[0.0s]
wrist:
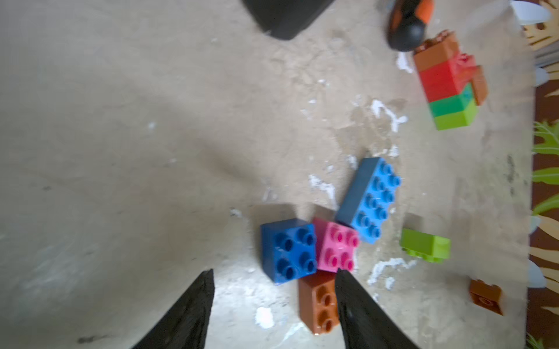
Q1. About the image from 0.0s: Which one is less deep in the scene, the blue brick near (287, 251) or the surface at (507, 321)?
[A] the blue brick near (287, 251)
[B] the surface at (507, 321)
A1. A

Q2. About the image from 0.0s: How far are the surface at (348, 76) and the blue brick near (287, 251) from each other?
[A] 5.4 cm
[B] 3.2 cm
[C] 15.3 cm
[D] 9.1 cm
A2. C

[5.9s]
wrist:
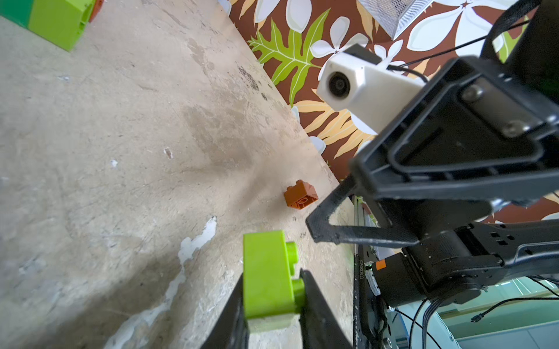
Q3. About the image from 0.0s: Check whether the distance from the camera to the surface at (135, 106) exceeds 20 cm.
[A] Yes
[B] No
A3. B

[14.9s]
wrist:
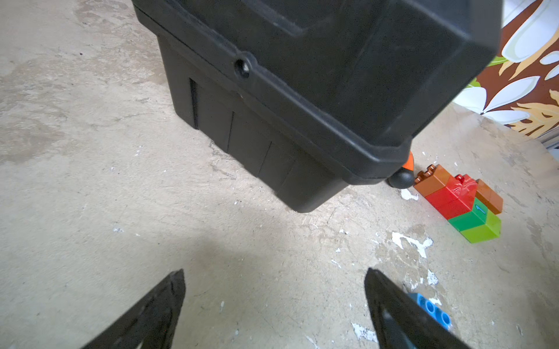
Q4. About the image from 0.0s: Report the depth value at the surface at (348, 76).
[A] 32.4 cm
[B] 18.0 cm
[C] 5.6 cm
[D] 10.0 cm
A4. B

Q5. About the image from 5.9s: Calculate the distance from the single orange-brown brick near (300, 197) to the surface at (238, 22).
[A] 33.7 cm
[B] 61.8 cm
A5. B

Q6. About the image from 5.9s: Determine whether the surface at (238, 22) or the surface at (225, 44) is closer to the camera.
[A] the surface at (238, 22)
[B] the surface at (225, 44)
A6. B

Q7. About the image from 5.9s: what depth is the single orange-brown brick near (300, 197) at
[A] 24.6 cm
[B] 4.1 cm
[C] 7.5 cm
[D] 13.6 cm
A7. A

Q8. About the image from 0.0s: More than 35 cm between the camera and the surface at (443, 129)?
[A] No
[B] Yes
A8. A

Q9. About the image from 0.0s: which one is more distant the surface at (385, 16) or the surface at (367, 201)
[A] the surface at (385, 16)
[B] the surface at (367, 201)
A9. A

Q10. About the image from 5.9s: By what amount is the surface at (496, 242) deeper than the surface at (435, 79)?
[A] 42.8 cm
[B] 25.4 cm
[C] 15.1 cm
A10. C

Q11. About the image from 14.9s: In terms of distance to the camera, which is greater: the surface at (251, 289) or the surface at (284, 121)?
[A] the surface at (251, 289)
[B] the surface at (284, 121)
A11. A

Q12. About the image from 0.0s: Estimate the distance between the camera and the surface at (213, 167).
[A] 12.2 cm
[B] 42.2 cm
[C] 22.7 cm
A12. A

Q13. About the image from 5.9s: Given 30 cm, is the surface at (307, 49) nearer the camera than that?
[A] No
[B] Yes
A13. A

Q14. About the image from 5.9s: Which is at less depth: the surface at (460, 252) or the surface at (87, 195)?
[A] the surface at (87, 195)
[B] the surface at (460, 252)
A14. A

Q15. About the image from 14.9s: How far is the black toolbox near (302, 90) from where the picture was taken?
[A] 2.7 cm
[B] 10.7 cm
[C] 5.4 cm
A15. B

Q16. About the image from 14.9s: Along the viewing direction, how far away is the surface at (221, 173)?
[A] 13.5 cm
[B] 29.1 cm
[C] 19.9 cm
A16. C

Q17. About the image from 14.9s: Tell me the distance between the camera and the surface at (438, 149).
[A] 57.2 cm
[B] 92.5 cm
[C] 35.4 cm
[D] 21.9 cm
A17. C

